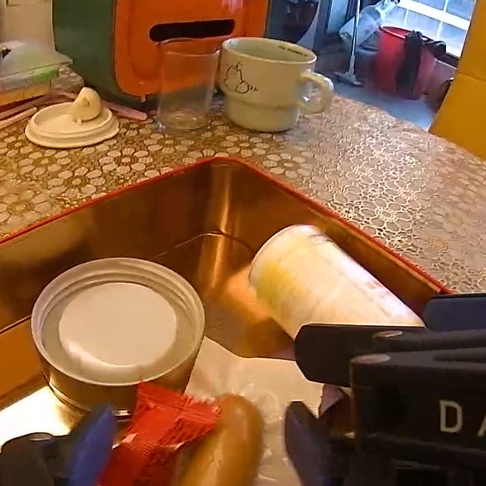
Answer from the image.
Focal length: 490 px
If the picture were rotated 90 degrees clockwise, would the mug appear above or below the white lid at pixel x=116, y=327? Answer in JSON. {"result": "below"}
Of the mug and the white lid, how many sit further left in the photo than the white lid: one or none? Answer in JSON. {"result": "none"}
If the camera may only move in a straight line, which of the white lid or the mug is the longer trip to bump? Answer in JSON. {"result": "the mug"}
